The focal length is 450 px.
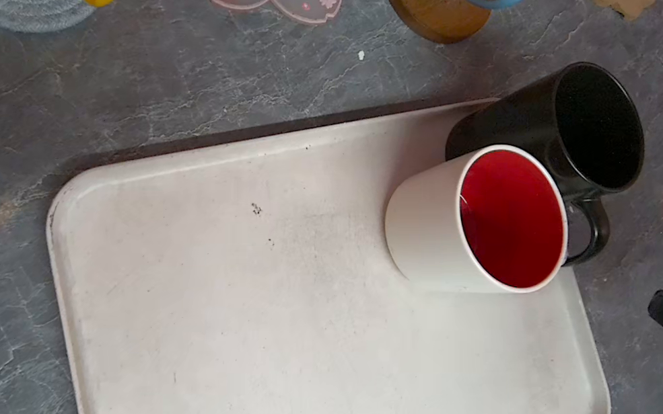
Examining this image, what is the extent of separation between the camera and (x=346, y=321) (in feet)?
1.060

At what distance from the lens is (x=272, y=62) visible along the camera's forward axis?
1.082 feet

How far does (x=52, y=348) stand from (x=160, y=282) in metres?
0.068

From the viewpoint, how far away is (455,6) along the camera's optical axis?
0.405 m

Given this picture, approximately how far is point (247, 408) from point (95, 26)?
0.821 feet

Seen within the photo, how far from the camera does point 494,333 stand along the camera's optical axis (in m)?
0.380

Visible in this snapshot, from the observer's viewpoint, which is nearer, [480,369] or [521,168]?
[521,168]

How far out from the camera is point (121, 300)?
25.7 cm

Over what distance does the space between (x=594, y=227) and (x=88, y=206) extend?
1.065ft

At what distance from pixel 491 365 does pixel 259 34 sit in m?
0.293

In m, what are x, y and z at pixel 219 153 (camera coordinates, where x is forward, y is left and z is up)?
(0.289, 0.075, 0.033)

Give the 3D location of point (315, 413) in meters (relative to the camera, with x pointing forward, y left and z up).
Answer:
(0.303, 0.013, -0.126)

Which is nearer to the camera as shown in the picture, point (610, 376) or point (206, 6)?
point (206, 6)

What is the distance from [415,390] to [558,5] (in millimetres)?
379

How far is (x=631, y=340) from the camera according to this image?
0.452 meters

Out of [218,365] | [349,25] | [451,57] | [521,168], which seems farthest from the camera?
[451,57]

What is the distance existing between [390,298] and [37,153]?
253 millimetres

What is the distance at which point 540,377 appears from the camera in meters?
0.394

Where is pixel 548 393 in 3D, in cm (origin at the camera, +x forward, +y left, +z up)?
(39.5, -16.7, -13.8)

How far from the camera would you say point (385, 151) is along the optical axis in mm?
359

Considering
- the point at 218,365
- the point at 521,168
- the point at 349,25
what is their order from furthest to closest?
the point at 349,25 → the point at 521,168 → the point at 218,365

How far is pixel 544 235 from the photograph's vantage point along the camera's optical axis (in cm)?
31.9

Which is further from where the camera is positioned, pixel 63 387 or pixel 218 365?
pixel 218 365
